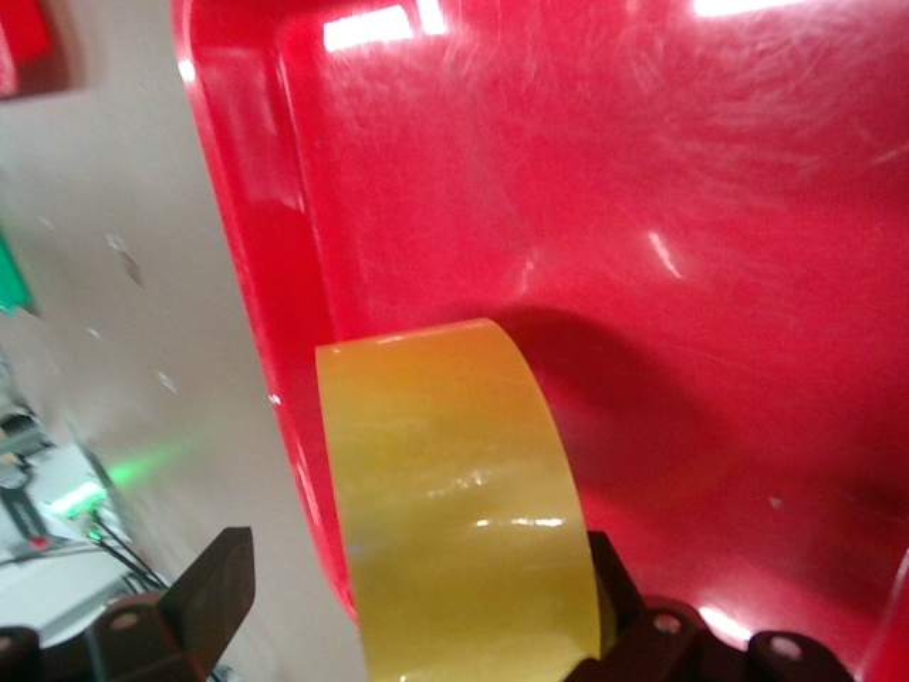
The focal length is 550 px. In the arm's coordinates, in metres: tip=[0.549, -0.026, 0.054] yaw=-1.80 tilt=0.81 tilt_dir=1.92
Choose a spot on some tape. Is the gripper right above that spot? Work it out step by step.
Tape: at (475, 583)
Where the gripper would land: (526, 449)
Gap right in the picture ≈ 0.036 m (measured parallel to the ground, though from here the point appears left of the landing spot)
Gap up in the picture ≈ 0.034 m (measured parallel to the ground, though from here the point appears below the landing spot)
Picture right, in the arm's axes = (cos(yaw), sin(yaw)) = (cos(-1.80), sin(-1.80)) = (-0.227, -0.974)
Picture up, in the arm's axes = (-sin(yaw), cos(yaw)) = (0.974, -0.227)
Move = gap right × picture right + gap up × picture up = 0.036 × (-0.227, -0.974) + 0.034 × (0.974, -0.227) = (0.025, -0.043) m
Goal = tip + move = (0.549, -0.026) + (0.025, -0.043) = (0.574, -0.069) m
Length of the move = √(0.025² + (-0.043)²) = 0.050 m
Lined up (within 0.02 m)? 0.050 ≥ 0.02, so no
